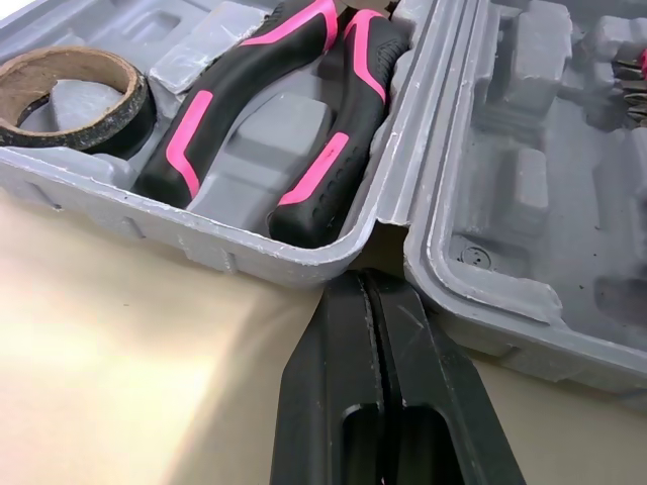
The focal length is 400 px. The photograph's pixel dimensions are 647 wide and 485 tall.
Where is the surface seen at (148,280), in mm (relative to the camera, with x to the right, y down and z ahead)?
(-45, 9, 98)

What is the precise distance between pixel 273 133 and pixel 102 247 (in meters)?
0.05

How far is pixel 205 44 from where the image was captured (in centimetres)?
11.3

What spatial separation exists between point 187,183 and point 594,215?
0.363ft

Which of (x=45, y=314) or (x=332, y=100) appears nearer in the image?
(x=45, y=314)

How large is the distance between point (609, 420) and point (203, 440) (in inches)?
3.45

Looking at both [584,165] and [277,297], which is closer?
[277,297]

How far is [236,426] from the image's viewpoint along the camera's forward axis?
0.270 feet

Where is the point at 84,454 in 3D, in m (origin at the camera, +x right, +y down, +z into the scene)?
(-0.049, 0.042, 0.079)

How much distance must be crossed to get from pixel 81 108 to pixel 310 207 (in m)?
0.07

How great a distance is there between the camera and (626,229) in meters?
0.11

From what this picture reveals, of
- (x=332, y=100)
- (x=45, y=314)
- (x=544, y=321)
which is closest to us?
(x=544, y=321)

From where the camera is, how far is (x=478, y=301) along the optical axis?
7.3 centimetres

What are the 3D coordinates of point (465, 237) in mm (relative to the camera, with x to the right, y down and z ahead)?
(37, -2, 106)

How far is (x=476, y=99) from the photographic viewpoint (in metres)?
0.12

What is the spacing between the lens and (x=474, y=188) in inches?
4.50

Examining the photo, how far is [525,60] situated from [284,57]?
78mm

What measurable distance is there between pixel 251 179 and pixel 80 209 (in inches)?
1.60

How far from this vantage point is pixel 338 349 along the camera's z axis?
0.06 m

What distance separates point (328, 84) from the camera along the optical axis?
127mm

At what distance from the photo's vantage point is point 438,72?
0.359ft

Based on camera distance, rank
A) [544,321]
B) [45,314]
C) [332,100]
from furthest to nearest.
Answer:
[332,100], [45,314], [544,321]

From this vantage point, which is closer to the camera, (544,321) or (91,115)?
(544,321)
